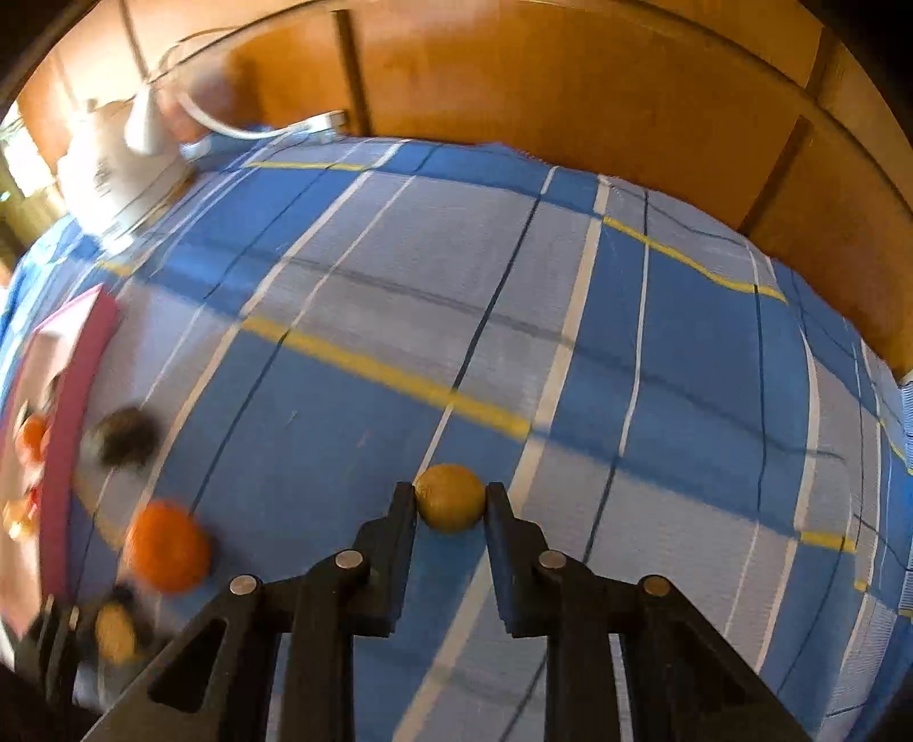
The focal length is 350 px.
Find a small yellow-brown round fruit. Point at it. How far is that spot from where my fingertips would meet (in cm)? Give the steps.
Where the fingertips would meet: at (452, 495), depth ≈ 12.9 cm
Small yellow-brown round fruit: at (449, 504), depth ≈ 10.7 cm
Ahead = object depth − fingertip depth = 10.7 − 12.9 = -2.2 cm
Right of the fingertips ≈ -0.1 cm
Down from the fingertips ≈ -0.3 cm
Straight-line distance = √(ahead² + right² + down²) = √((-2.2)² + (-0.1)² + (-0.3)²) = 2.2 cm
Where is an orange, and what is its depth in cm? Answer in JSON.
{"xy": [167, 545], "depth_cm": 9.9}
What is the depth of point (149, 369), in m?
0.164
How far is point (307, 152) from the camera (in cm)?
25.4
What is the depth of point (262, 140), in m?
0.290
